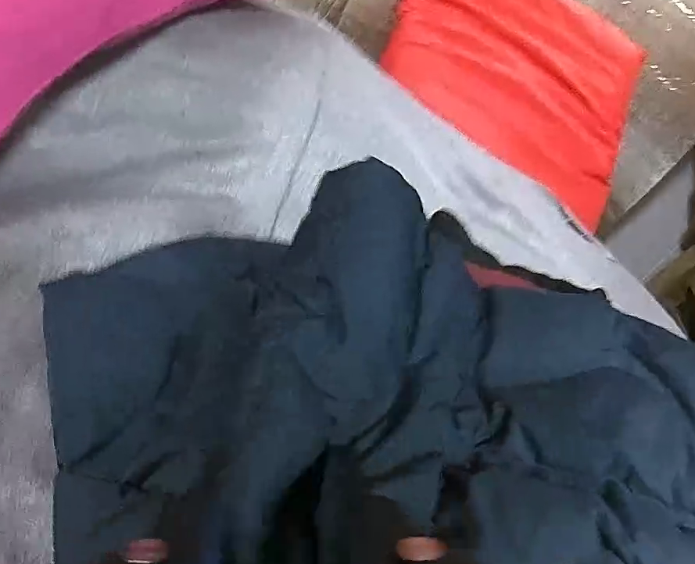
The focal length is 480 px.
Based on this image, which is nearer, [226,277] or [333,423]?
[333,423]

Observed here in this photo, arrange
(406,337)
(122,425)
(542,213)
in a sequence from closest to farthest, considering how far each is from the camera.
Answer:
(122,425) → (406,337) → (542,213)

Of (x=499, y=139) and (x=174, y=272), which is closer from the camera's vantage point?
(x=174, y=272)

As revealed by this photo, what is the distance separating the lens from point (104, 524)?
0.374 feet

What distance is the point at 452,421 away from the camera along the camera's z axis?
0.163 metres

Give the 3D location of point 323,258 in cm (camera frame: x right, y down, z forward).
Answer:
(-0.8, -0.8, 16.2)

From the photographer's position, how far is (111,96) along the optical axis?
263 mm

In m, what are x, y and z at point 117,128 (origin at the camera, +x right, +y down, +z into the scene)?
(-0.138, -0.100, 0.264)

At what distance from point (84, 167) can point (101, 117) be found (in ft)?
0.125

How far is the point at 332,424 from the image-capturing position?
135mm

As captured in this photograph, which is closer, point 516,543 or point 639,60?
point 516,543

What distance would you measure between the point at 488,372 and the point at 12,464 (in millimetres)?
189

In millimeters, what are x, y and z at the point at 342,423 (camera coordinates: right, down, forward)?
(-1, 41, 137)

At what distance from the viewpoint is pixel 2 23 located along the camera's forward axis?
0.479 ft

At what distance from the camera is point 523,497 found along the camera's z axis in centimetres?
15.5

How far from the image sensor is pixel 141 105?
0.893 feet

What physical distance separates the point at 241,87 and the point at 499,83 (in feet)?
1.318

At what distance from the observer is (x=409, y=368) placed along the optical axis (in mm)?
165

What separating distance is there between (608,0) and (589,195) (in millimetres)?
350

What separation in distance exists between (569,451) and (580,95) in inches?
23.81

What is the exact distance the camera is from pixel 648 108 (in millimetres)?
713

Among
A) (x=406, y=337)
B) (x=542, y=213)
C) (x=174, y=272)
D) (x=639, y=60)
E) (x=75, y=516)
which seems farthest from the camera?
(x=639, y=60)
